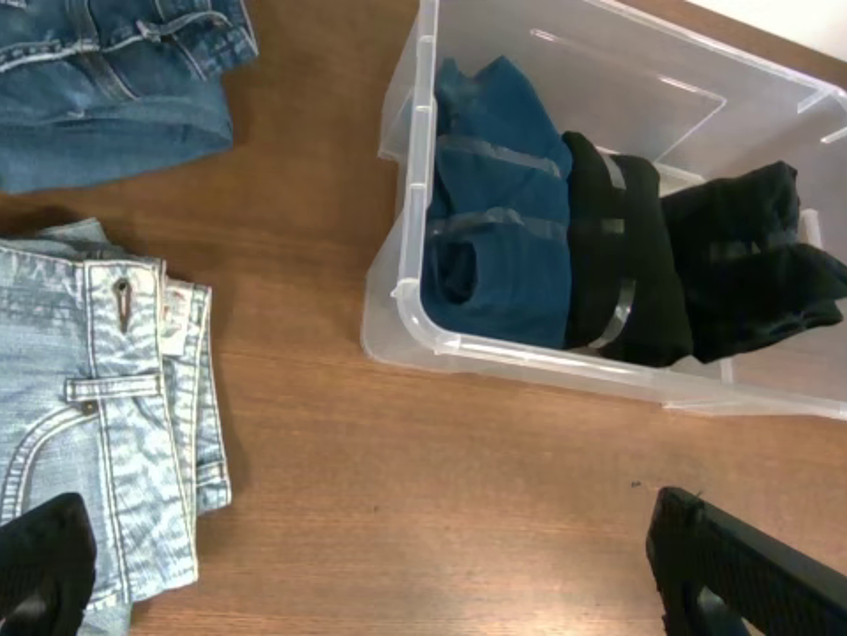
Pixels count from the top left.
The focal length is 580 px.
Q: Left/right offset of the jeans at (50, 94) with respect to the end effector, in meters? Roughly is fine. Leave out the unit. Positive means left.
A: 0.19
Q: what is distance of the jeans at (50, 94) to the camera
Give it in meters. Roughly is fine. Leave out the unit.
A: 0.33
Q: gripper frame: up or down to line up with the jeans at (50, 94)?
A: up
